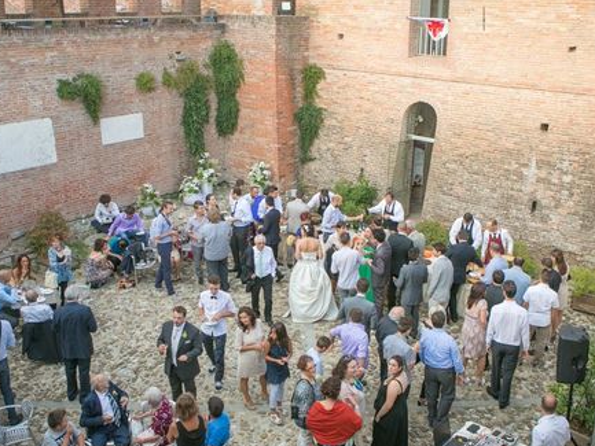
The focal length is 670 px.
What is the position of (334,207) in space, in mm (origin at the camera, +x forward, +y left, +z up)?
(12723, -698, 290)

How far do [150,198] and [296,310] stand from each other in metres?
5.74

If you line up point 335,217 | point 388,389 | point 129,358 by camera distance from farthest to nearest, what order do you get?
point 335,217 → point 129,358 → point 388,389

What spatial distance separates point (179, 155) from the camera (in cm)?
1775

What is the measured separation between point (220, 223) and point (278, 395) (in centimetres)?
352

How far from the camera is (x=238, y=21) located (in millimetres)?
17239

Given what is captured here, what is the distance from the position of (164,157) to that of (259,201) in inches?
213

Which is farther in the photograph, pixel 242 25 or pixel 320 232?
pixel 242 25

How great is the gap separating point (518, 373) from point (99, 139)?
10.6 metres

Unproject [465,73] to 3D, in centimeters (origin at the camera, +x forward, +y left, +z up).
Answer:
(1452, -363, 325)

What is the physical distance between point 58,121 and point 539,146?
33.6 ft

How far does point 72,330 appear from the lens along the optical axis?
8364 millimetres

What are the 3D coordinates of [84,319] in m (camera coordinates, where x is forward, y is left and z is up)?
(8.33, 2.63, -1.18)

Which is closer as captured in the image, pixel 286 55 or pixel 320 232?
pixel 320 232

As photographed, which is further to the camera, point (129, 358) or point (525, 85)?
point (525, 85)

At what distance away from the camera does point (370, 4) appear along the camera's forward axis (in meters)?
15.7

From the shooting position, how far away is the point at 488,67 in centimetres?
1414

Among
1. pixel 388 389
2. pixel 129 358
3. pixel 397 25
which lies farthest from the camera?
pixel 397 25

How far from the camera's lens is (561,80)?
13262mm

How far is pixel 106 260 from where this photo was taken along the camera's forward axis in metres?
12.6

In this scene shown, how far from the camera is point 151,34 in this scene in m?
16.2

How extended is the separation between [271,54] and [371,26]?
263cm

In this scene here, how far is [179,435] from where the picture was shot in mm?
6585
